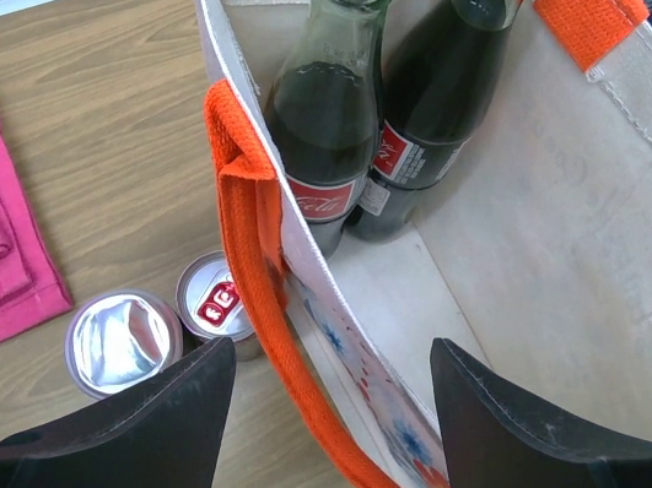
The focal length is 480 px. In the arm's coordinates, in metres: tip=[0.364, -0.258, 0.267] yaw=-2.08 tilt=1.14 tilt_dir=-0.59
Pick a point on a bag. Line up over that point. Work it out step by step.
Bag: at (574, 251)
Going straight down, the gripper lands at: (292, 391)
Error right in the image ≈ 0.148 m
Error up in the image ≈ 0.070 m
Image right, in the arm's axes = (cos(yaw), sin(yaw)) = (cos(-2.08), sin(-2.08)) = (-0.487, -0.873)
Image up, in the arm's axes = (-sin(yaw), cos(yaw)) = (0.873, -0.487)
Move = error right · image right + error up · image up = 0.148 · (-0.487, -0.873) + 0.070 · (0.873, -0.487) = (-0.011, -0.163) m
New position = tip + move = (0.364, -0.258) + (-0.011, -0.163) = (0.353, -0.421) m
Length of the move = √((-0.011)² + (-0.163)²) = 0.163 m
Already lined up (within 0.02 m)? 0.163 ≥ 0.02, so no
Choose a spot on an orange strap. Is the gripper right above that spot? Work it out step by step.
Orange strap: at (589, 20)
Going straight down, the gripper lands at: (292, 391)
Error right in the image ≈ 0.106 m
Error up in the image ≈ 0.138 m
Image right, in the arm's axes = (cos(yaw), sin(yaw)) = (cos(-2.08), sin(-2.08)) = (-0.487, -0.873)
Image up, in the arm's axes = (-sin(yaw), cos(yaw)) = (0.873, -0.487)
Move = error right · image right + error up · image up = 0.106 · (-0.487, -0.873) + 0.138 · (0.873, -0.487) = (0.069, -0.160) m
New position = tip + move = (0.364, -0.258) + (0.069, -0.160) = (0.433, -0.418) m
Length of the move = √(0.069² + (-0.160)²) = 0.174 m
Lined up (within 0.02 m)? 0.174 ≥ 0.02, so no
